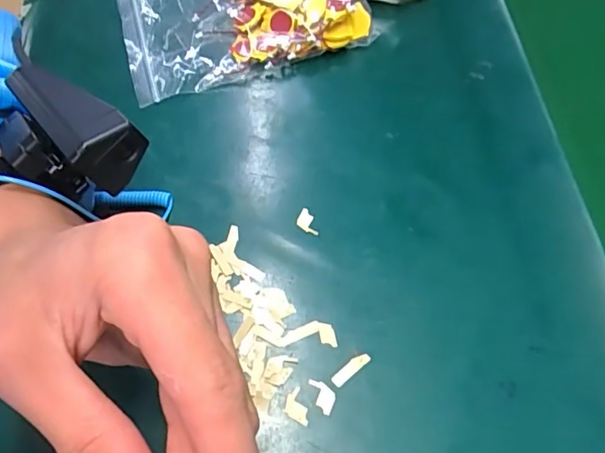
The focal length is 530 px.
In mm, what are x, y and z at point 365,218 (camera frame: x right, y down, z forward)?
(35, -5, 306)

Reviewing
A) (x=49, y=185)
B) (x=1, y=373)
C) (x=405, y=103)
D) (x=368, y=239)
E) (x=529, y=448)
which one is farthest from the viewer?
(x=405, y=103)

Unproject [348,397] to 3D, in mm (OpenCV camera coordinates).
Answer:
(21, 81, 252)

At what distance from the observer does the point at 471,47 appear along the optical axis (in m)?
0.382

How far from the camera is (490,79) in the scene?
375mm

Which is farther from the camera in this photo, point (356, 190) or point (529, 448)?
point (356, 190)

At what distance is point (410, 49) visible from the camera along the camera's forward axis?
387 millimetres

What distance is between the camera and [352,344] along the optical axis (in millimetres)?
266

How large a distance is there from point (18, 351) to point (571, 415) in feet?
0.779

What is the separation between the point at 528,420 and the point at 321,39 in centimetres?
26.0

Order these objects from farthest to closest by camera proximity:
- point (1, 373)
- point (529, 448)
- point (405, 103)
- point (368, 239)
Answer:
point (405, 103) → point (368, 239) → point (529, 448) → point (1, 373)

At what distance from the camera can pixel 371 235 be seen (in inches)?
11.82

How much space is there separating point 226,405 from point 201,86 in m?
0.262

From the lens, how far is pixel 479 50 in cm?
38.1

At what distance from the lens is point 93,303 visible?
145 mm

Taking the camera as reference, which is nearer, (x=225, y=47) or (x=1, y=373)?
(x=1, y=373)

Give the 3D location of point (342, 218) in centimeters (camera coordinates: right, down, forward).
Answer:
(2.2, -0.4, 30.5)

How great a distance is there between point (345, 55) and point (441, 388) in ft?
0.763

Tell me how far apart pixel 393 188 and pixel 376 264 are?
0.170 ft

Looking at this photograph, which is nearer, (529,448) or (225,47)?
(529,448)

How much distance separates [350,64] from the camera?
0.377 meters

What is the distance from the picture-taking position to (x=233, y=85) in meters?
0.358

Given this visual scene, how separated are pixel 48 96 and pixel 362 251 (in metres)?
0.174
